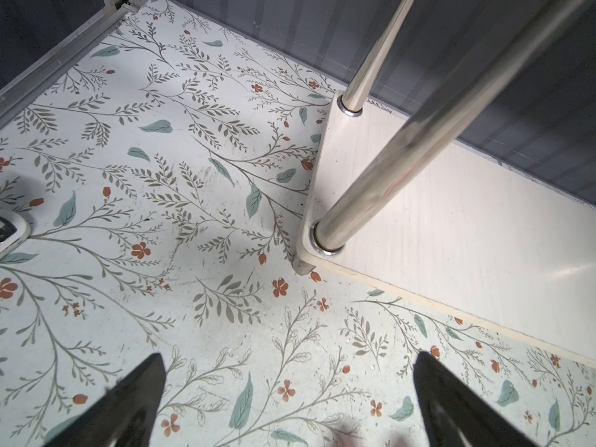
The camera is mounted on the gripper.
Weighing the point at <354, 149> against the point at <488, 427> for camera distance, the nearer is the point at <488, 427>.
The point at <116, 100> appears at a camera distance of 268 mm.
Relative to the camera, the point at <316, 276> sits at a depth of 257 mm.
